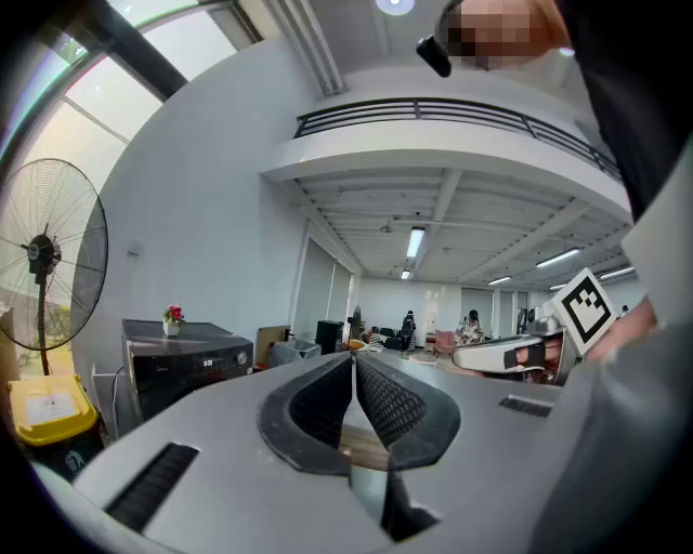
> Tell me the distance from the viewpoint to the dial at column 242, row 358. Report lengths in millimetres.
677 mm
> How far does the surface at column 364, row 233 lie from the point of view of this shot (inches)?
132.8 in
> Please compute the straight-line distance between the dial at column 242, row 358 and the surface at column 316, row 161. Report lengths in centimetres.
164.0 cm
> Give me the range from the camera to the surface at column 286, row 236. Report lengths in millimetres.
2144 mm
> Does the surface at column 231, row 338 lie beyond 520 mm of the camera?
yes
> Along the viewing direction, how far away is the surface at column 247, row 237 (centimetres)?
151.0 cm
